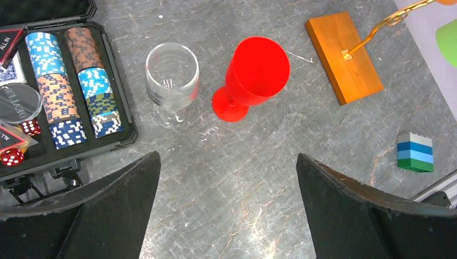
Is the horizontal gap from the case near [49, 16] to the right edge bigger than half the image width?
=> yes
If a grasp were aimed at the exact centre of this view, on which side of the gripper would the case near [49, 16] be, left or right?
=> left
